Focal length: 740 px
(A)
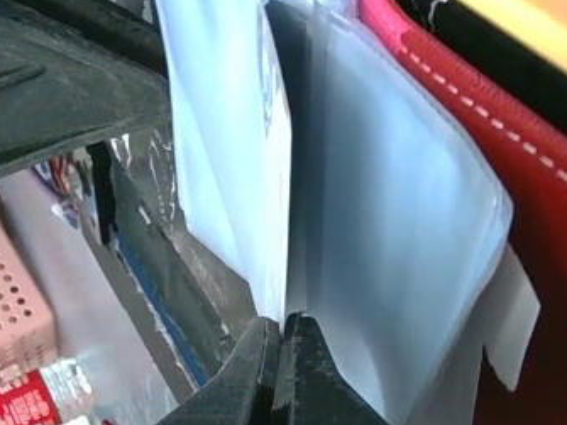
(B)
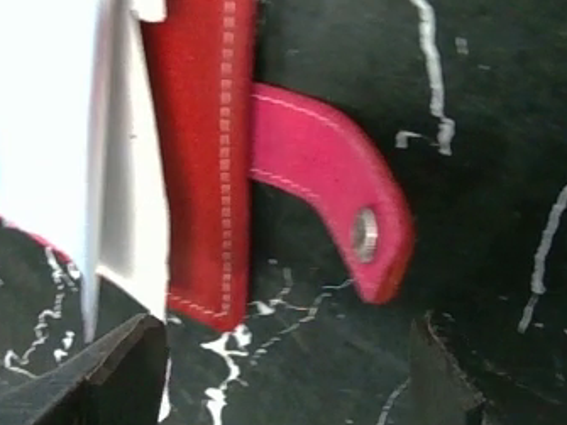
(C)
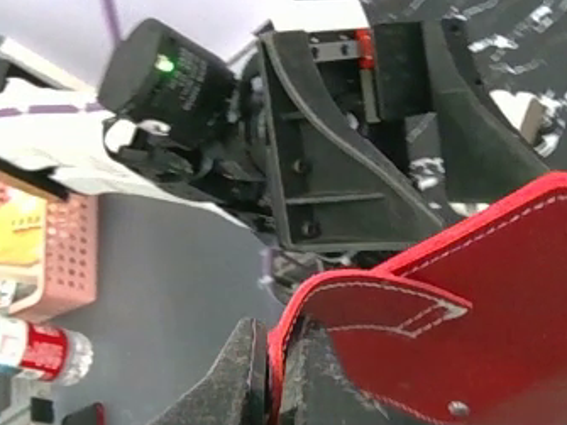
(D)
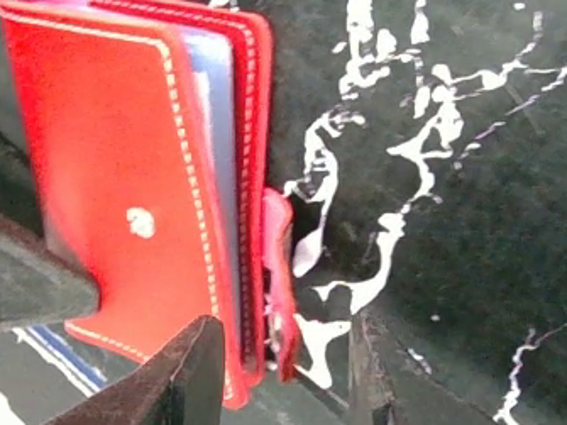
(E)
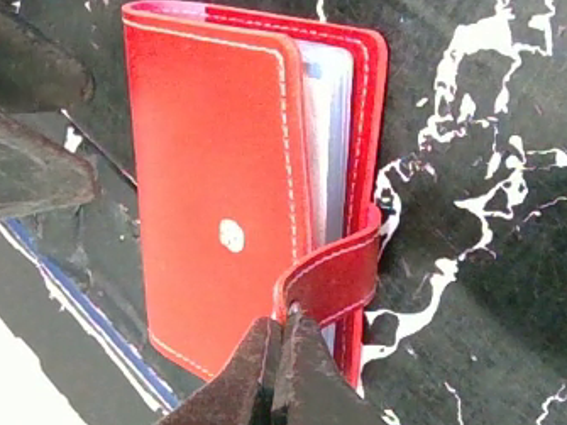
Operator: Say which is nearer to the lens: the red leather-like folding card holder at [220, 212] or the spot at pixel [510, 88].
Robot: The spot at pixel [510, 88]
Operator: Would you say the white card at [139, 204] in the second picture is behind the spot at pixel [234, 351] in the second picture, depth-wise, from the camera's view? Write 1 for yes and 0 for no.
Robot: 0
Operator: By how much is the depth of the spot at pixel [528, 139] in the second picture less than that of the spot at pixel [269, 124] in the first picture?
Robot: 2.7 cm
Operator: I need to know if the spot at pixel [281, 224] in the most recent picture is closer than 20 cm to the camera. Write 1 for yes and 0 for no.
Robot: 1
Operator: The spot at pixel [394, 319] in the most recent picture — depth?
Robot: 19.4 cm
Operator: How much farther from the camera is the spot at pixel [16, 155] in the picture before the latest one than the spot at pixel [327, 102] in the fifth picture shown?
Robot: 5.7 cm
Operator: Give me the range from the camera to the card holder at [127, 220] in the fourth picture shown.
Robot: 18.8 cm
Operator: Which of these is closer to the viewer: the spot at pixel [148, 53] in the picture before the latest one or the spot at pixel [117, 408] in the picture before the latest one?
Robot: The spot at pixel [117, 408] in the picture before the latest one
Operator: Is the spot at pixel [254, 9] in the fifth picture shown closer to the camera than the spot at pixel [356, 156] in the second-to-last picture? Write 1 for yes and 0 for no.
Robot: 0
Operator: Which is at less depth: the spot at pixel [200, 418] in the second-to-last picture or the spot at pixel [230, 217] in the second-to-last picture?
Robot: The spot at pixel [200, 418] in the second-to-last picture
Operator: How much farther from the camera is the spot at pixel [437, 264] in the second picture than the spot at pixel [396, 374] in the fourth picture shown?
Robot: 4.1 cm
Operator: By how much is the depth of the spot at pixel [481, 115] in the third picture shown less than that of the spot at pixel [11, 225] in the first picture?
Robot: 41.4 cm
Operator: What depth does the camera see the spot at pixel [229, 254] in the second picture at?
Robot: 16.8 cm
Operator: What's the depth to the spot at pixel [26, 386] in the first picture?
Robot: 70.6 cm
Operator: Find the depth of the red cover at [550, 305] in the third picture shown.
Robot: 18.0 cm
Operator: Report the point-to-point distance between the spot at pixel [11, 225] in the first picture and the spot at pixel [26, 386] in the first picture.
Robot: 18.3 cm
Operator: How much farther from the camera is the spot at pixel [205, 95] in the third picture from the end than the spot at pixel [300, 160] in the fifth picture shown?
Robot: 24.8 cm
